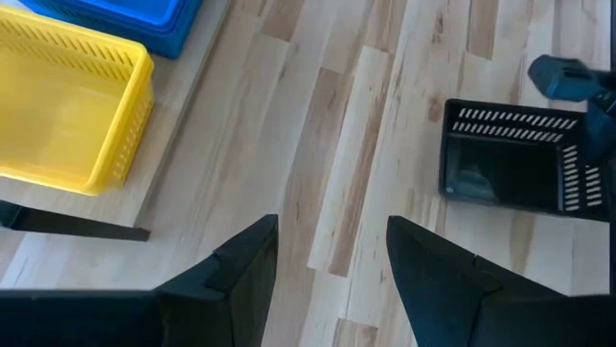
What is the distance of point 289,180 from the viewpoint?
0.35 m

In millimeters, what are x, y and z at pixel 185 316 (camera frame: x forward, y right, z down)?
(41, -16, 18)

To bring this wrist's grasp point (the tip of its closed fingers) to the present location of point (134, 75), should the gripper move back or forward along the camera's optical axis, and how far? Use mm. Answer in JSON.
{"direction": "forward", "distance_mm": 115}

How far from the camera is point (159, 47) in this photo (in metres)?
0.28

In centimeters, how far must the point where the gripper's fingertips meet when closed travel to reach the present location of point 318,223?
23.3

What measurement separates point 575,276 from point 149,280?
19.01 inches

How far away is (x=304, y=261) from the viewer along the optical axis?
32.9 centimetres

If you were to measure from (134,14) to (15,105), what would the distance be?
0.477 feet

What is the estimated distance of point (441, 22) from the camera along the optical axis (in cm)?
42.9

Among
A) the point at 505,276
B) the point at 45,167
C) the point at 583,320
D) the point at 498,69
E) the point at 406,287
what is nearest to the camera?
the point at 583,320

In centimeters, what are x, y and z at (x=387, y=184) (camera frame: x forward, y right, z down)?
(36.2, 9.0, 0.9)

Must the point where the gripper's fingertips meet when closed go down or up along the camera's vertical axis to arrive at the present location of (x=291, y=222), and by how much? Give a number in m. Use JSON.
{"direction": "down", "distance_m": 0.030}

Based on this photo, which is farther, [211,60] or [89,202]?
[211,60]

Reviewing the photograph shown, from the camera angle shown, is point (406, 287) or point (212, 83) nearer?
point (406, 287)

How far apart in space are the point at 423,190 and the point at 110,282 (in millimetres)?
345

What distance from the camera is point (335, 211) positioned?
34.6 cm

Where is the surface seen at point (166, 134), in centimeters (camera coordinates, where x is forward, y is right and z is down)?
(28.9, -13.3, -3.9)

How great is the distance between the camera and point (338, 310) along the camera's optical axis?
32.3 cm

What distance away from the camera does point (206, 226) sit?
0.33 metres

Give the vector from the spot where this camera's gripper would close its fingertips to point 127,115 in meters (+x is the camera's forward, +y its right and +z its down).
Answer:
(0.116, -0.143, -0.064)

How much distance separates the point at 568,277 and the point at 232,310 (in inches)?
18.09

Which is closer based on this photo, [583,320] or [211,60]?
[583,320]

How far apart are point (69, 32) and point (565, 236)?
546mm

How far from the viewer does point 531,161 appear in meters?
0.40

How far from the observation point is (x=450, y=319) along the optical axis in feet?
0.23

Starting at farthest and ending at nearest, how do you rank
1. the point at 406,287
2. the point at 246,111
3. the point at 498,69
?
the point at 498,69
the point at 246,111
the point at 406,287

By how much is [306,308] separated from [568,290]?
314 millimetres
